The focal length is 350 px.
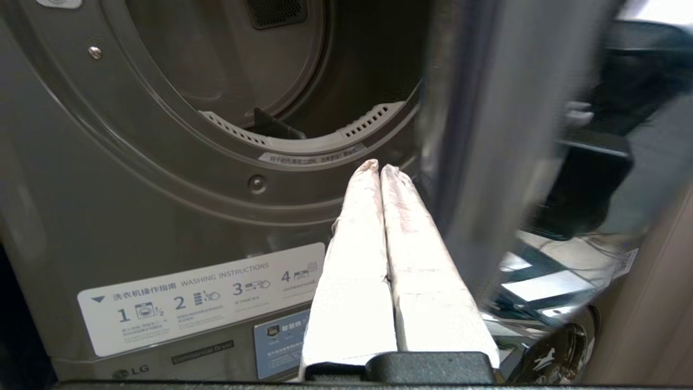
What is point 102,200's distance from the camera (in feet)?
1.17

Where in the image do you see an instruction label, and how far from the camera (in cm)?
(201,303), 44.3 cm

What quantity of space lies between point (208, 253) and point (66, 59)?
0.23m

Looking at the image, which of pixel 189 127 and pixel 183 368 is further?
pixel 183 368

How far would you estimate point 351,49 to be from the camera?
109.6 centimetres

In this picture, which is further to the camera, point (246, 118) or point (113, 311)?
point (246, 118)

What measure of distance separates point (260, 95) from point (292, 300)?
693mm

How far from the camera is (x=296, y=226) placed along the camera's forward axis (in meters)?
0.47

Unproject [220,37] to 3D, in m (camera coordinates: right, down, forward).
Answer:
(-0.321, -0.418, 0.920)

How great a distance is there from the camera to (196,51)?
91.2 cm

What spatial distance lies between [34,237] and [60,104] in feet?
0.44

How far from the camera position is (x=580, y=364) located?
115.2 centimetres

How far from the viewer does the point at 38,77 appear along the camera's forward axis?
1.013 ft

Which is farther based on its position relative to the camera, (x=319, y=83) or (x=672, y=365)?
(x=672, y=365)

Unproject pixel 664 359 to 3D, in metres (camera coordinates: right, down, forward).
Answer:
(1.327, 0.671, 1.448)

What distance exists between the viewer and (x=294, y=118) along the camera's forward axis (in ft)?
3.50

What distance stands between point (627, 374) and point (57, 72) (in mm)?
1880

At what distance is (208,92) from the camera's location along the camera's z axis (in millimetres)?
952

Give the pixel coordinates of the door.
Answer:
(487, 135)
